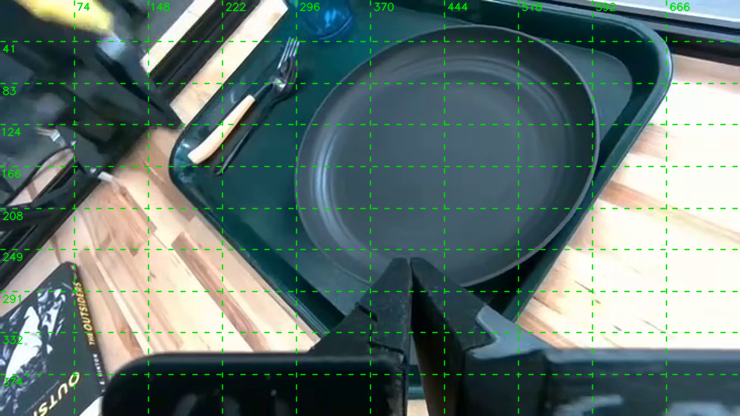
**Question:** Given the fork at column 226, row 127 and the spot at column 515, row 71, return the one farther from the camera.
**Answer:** The fork at column 226, row 127

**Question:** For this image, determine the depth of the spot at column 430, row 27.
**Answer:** ~421 millimetres

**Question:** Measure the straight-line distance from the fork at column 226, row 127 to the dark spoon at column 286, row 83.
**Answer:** ~96 millimetres

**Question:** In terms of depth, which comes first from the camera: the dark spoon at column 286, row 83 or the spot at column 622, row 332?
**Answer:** The spot at column 622, row 332

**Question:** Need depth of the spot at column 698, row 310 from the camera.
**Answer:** ~225 millimetres

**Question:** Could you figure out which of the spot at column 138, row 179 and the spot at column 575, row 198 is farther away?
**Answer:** The spot at column 138, row 179

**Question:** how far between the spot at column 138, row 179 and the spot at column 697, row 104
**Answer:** ~621 millimetres

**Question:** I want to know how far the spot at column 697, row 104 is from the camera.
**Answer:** ~273 millimetres

